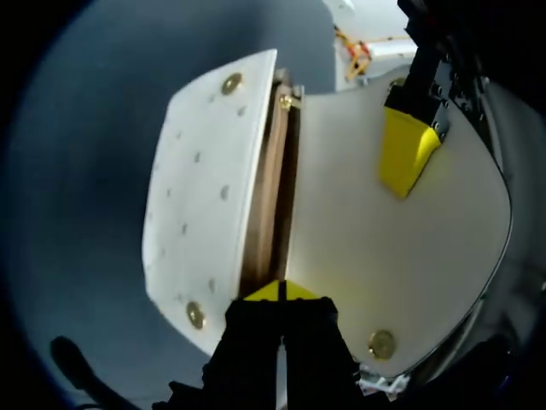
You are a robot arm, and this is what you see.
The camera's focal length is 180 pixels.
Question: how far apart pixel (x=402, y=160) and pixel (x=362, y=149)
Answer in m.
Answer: About 0.033 metres, straight-line.

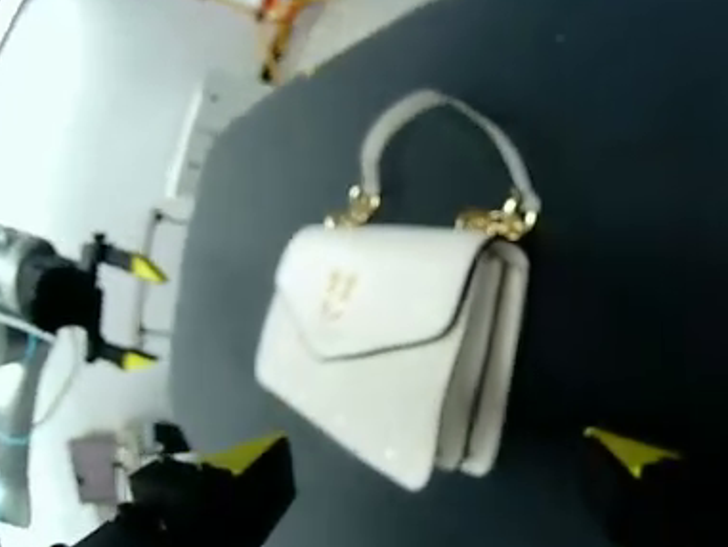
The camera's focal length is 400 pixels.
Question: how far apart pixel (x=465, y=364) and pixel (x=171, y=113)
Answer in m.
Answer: About 2.906 metres, straight-line.

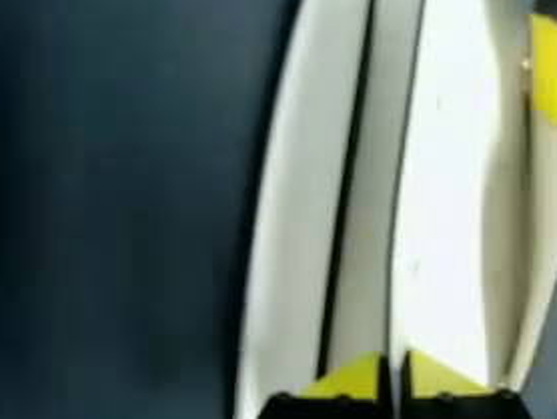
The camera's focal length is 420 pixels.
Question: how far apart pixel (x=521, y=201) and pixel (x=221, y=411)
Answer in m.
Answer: About 0.140 metres, straight-line.

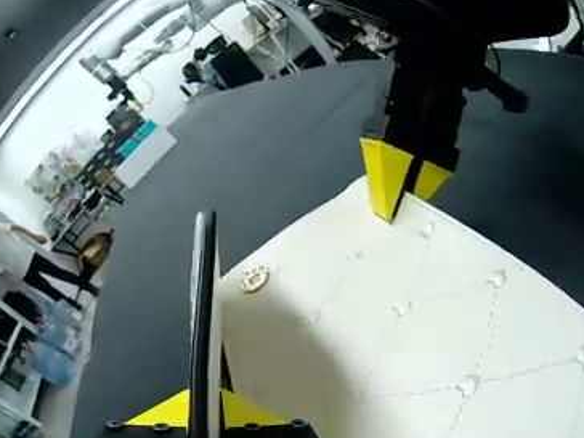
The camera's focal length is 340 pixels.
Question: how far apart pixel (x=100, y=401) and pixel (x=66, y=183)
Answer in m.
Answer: About 5.861 metres, straight-line.

